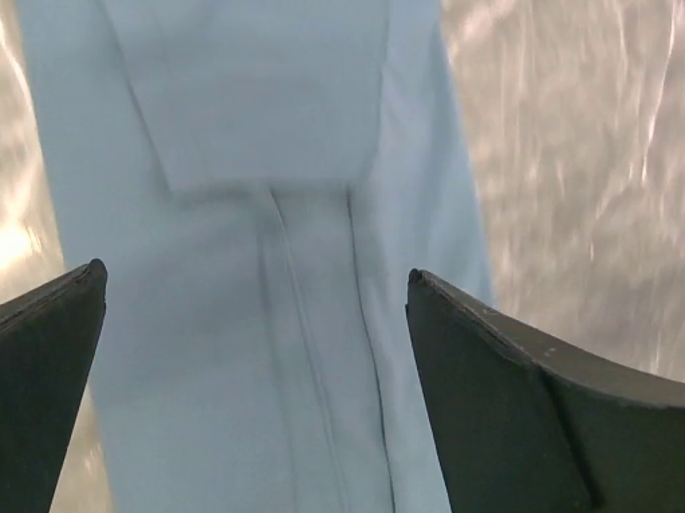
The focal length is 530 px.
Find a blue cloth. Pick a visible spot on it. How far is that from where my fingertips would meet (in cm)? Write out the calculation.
Where the fingertips would meet: at (254, 278), depth ~ 14.9 cm
Blue cloth: at (248, 118), depth ~ 32.6 cm
Ahead = object depth - fingertip depth = 32.6 - 14.9 = 17.7 cm
Right of the fingertips ~ -1.1 cm
Down from the fingertips ~ -7.8 cm
Distance = sqrt(ahead**2 + right**2 + down**2) = sqrt(17.7**2 + (-1.1)**2 + (-7.8)**2) = 19.4 cm
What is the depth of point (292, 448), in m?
0.320
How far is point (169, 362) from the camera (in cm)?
29.9
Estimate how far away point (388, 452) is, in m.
0.340
